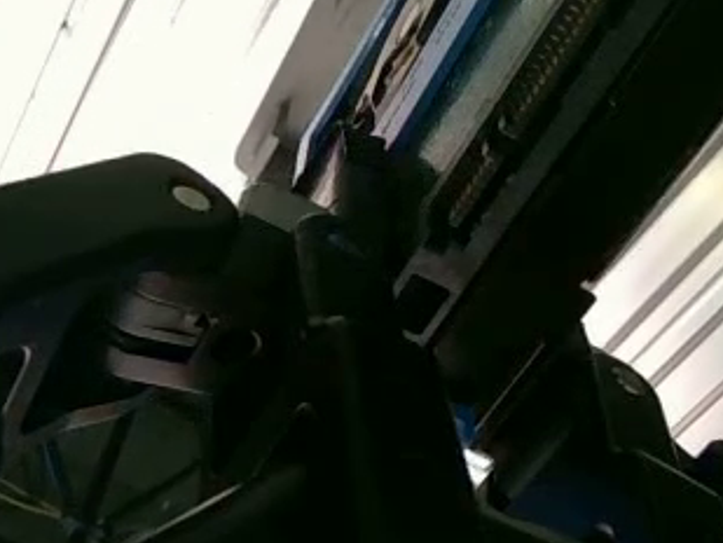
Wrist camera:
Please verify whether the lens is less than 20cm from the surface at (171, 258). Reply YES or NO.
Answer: YES
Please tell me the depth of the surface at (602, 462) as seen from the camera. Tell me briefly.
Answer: 10.9cm.
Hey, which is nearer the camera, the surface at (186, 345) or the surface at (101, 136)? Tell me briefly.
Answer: Going with the surface at (186, 345).
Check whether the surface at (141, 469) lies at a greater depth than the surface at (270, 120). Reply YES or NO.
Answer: YES
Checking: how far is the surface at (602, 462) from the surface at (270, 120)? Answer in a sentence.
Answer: I get 40.5cm.
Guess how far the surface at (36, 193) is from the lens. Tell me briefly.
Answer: About 9.9cm.
